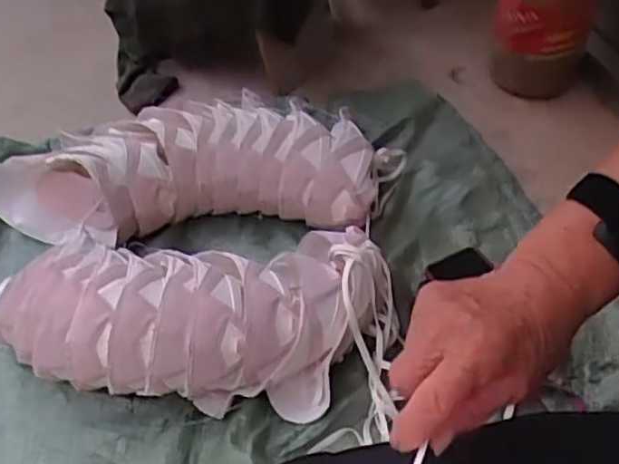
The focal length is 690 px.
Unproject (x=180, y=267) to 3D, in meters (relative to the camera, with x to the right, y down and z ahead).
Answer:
(-0.148, 0.041, 0.792)

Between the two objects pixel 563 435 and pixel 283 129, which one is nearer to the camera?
pixel 563 435

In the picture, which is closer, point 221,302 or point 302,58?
point 221,302

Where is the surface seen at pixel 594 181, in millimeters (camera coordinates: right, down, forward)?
(158, -28, 377)

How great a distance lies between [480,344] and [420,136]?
0.82 metres

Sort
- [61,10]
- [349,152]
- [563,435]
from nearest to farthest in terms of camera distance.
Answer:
[563,435], [349,152], [61,10]

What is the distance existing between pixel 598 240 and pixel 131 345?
20.94 inches

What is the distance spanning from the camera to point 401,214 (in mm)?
986

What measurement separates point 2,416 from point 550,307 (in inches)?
27.34

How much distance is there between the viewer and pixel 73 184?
0.96 meters

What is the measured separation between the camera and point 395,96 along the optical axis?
1.17m

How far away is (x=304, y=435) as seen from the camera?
0.78 m

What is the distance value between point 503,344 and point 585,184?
0.11 m

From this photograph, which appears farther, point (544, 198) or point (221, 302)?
point (544, 198)

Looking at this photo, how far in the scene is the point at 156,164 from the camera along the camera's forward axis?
94.9cm

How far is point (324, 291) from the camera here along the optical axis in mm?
793

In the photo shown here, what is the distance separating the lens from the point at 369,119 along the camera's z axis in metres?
1.19

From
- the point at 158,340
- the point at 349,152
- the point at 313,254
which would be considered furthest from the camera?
the point at 349,152

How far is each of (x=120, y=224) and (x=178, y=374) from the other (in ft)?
0.95

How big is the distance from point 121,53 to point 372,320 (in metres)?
0.78

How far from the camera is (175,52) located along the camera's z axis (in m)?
1.24

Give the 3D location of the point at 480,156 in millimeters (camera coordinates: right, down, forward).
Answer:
(268, -118, 1068)

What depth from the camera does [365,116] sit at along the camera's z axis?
1.19 m
